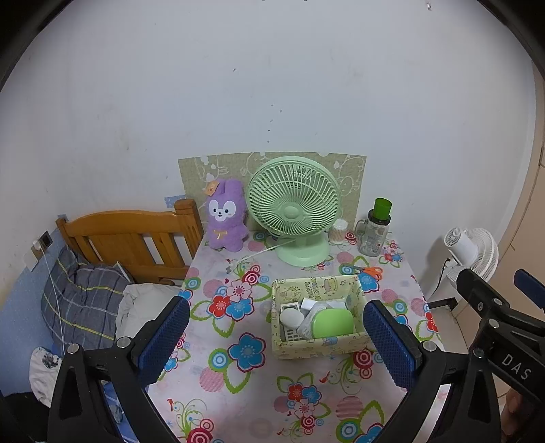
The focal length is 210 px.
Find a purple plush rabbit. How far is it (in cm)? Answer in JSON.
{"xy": [226, 205], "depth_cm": 61.6}
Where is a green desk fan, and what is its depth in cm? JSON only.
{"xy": [292, 194], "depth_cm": 42.3}
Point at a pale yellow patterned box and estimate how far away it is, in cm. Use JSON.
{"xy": [316, 288], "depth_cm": 46.6}
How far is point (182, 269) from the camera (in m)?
0.857
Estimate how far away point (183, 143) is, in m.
0.560
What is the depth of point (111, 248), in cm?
80.3
